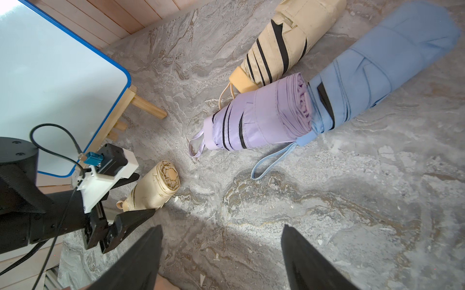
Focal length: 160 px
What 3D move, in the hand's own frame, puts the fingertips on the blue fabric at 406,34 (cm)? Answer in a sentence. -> Move the gripper 16.5 centimeters to the right, 10.4 centimeters up and 11.2 centimeters forward.
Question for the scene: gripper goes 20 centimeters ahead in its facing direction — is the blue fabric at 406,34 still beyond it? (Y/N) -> N.
